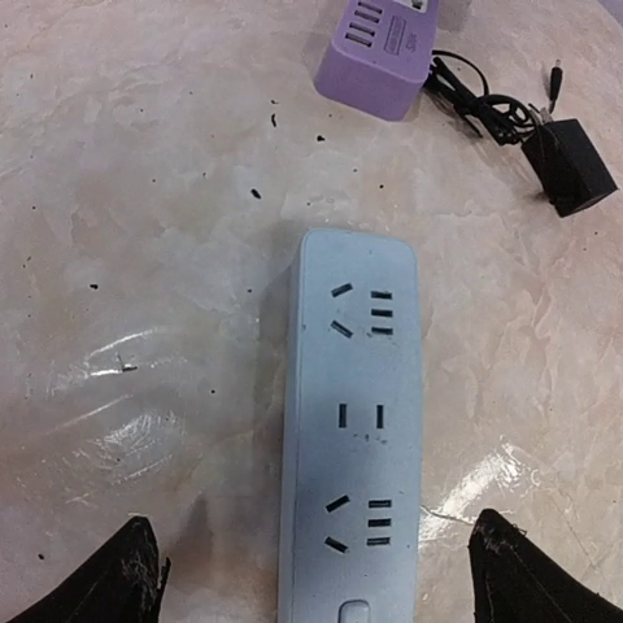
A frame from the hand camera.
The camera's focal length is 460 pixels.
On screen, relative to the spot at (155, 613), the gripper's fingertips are higher.
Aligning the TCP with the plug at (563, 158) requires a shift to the right.
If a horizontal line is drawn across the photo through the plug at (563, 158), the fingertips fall below it.
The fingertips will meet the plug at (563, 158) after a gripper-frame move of 13.6 cm to the right, 6.9 cm up and 16.1 cm forward.
